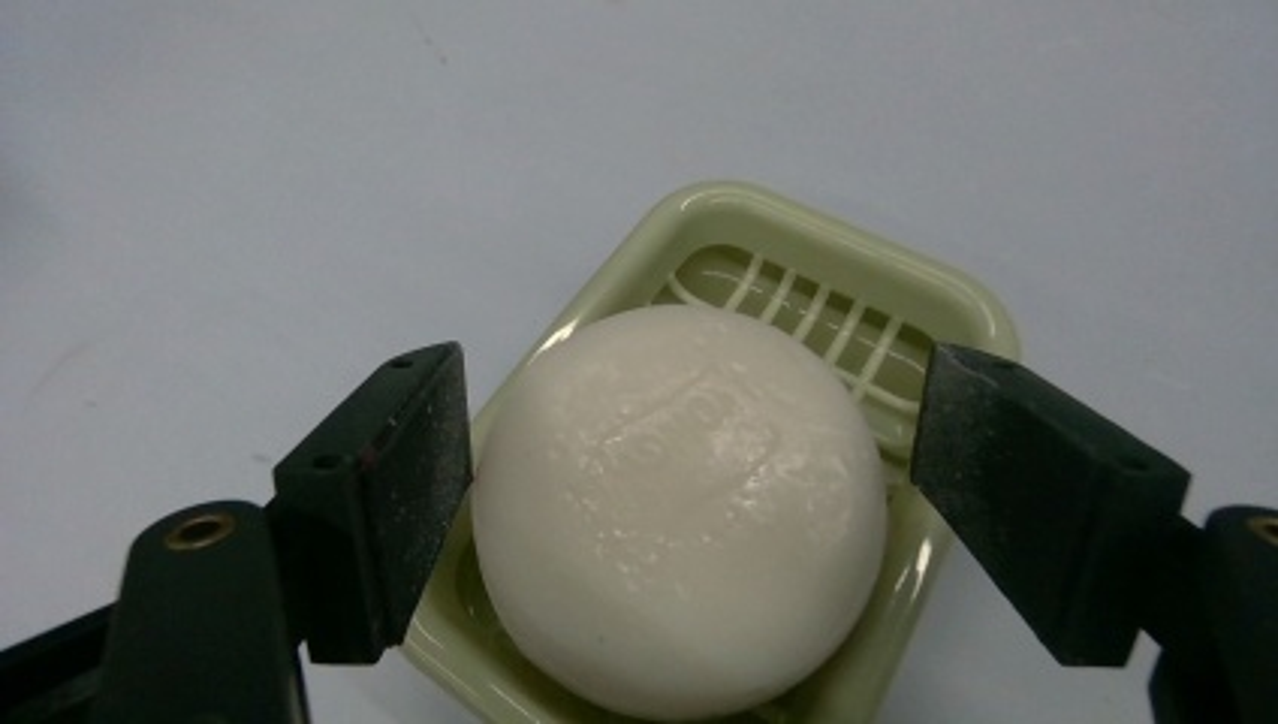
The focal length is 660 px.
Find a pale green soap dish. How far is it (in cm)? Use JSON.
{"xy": [730, 248], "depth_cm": 16.0}
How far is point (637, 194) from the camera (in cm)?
19.9
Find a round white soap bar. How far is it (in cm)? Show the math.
Position in the image: (679, 505)
Opposite edges: (474, 514), (884, 514)
Apparent span = 884 - 474 = 410 px
Physical span ~ 6.0 cm
Distance from the camera = focal length * physical span / apparent span = 660 * 6.0 / 410 = 9.7 cm
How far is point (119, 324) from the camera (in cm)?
18.6
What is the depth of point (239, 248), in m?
0.197
